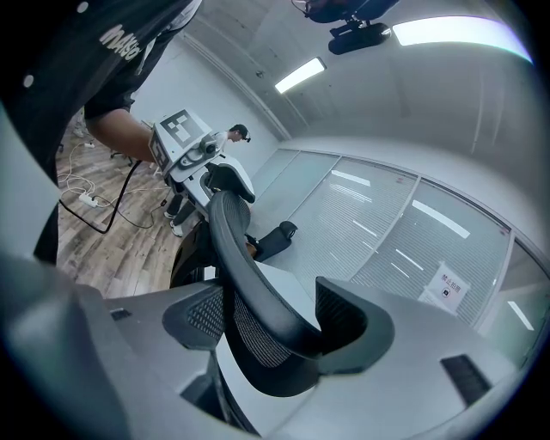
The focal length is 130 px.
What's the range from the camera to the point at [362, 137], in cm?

Somewhere near 150.4 centimetres.

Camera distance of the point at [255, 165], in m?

Roughly 3.111 metres from the viewpoint.

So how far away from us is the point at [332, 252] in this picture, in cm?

The point at [332, 252] sits about 115.2 centimetres away.

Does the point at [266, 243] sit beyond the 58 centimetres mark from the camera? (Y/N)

Y

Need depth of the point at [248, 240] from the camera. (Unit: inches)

The depth is 58.9 inches.

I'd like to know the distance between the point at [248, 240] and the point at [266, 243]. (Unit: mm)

approx 248 millimetres

